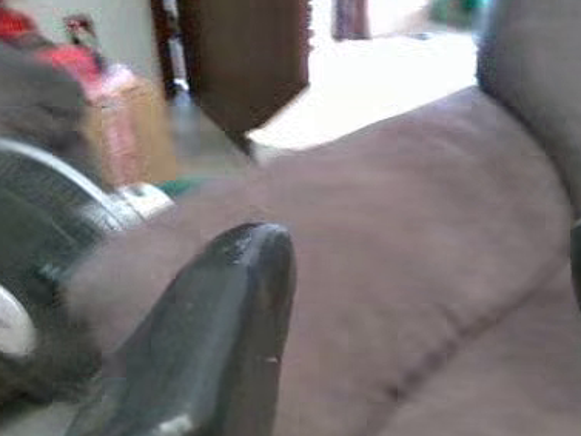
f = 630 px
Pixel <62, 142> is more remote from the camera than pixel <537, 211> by 8.8 inches.
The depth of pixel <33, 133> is 35.5 inches.
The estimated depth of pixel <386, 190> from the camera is 24.3 inches.
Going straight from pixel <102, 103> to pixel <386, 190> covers 29.9 inches.
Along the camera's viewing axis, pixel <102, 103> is 47.6 inches out.
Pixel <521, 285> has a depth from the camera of 26.2 inches.
